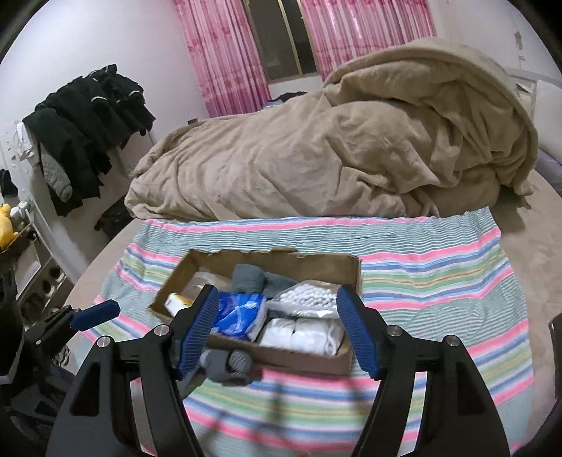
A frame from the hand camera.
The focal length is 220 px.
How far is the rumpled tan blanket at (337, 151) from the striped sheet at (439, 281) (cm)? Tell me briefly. About 27.4 cm apart.
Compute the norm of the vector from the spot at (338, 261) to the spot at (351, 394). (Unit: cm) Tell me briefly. Approximately 15.5 cm.
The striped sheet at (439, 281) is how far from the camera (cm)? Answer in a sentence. The striped sheet at (439, 281) sits about 24.5 cm away.
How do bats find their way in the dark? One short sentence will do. Many bats use echolocation, listening for the echoes of their own calls.
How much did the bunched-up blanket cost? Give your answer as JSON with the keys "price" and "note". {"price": null, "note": "The photo can't show what the blanket cost."}
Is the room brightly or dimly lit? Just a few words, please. Brightly lit
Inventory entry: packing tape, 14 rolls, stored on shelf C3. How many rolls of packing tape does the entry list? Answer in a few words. 14 rolls
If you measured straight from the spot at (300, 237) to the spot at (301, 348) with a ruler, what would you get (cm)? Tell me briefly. About 20.6 cm apart.
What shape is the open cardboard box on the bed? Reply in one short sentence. The box is rectangular.
